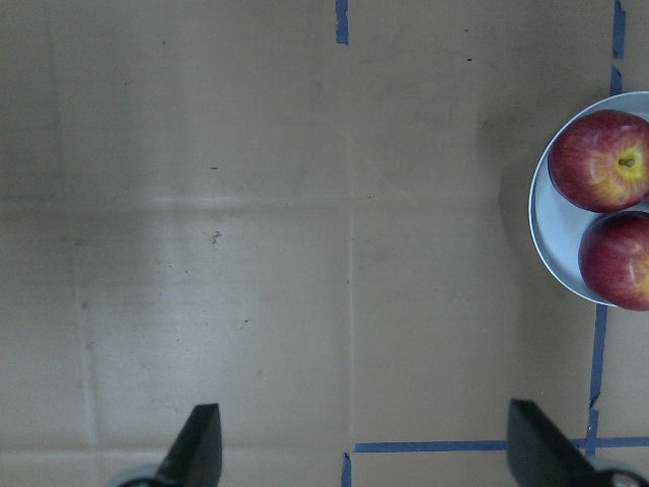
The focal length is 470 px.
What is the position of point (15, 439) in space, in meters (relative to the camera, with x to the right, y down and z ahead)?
(-0.300, 0.189, 0.453)

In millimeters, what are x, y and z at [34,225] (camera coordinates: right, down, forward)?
(-261, -17, 421)

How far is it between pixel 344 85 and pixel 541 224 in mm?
208

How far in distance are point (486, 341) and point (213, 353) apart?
25.3cm

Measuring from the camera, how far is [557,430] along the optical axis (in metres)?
0.124

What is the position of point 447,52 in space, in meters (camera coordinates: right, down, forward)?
(0.103, -0.162, 0.396)

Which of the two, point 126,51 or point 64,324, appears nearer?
point 126,51

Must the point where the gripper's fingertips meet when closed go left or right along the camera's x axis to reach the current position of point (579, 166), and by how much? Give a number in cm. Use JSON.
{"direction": "right", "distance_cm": 17.6}

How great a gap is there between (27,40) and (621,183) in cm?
48.7

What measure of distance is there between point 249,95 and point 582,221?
30.9 centimetres

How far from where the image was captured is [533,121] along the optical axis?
15.91 inches

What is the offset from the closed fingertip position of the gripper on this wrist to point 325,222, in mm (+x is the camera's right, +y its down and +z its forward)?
(-13, -78, 259)

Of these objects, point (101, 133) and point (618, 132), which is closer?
point (618, 132)

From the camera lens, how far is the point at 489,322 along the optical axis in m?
0.433

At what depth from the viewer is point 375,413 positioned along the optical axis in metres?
0.447

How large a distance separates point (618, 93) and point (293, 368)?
1.226 feet

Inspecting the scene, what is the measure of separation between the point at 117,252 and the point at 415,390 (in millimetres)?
303

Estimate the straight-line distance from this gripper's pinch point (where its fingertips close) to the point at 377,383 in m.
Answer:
0.293

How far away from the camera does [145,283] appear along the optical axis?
0.429 m

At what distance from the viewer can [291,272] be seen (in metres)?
0.427

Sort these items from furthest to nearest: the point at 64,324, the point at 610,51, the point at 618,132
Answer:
the point at 64,324 > the point at 610,51 > the point at 618,132

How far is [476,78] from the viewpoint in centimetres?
39.9

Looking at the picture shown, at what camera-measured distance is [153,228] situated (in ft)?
1.381

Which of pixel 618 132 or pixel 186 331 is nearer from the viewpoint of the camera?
pixel 618 132

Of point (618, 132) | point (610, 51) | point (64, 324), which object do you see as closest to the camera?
point (618, 132)

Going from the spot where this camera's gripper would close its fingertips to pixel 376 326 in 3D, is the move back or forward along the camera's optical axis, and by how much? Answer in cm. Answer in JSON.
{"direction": "forward", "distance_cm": 27.4}

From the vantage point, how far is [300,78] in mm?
400
